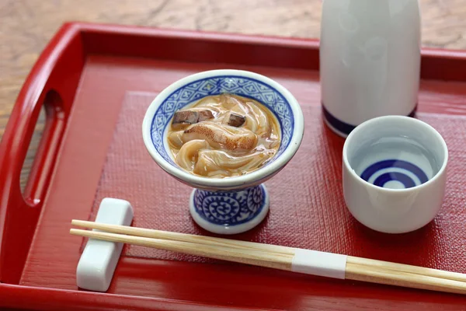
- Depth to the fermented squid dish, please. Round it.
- 53 centimeters
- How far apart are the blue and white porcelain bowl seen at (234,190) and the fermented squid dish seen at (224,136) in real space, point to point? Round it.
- 3 centimeters
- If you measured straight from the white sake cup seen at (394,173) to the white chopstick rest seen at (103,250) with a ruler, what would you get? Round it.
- 16 centimeters
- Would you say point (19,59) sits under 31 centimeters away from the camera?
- No
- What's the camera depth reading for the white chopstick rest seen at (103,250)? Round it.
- 55 centimeters
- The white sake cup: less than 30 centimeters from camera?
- No
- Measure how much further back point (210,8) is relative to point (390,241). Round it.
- 18 centimeters
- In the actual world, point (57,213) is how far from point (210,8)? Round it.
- 21 centimeters
